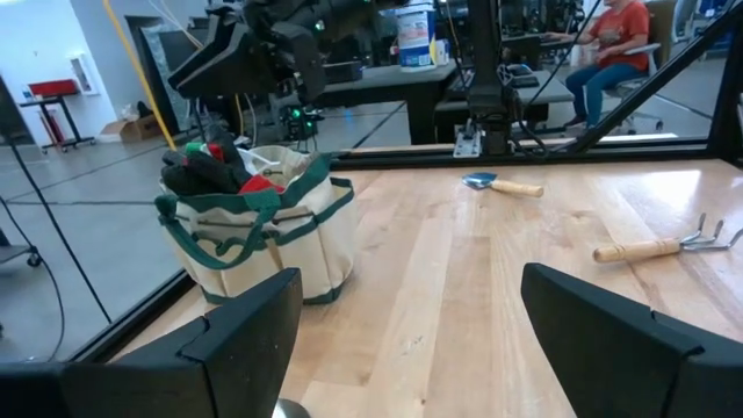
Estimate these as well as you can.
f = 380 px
fingers to the bag located at 251,233 how far
(Unit: cm) Digits only.
21.8

fingers to the round wooden handle located at 648,249 how far
(Unit: cm) Digits only.
39.5

